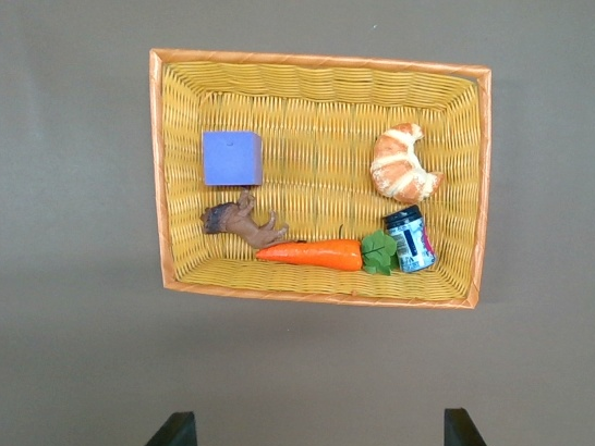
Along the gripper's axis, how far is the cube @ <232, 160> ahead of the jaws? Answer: It's 0.356 m.
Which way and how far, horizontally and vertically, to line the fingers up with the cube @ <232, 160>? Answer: 0.125 m to the left and 0.141 m up should do it.
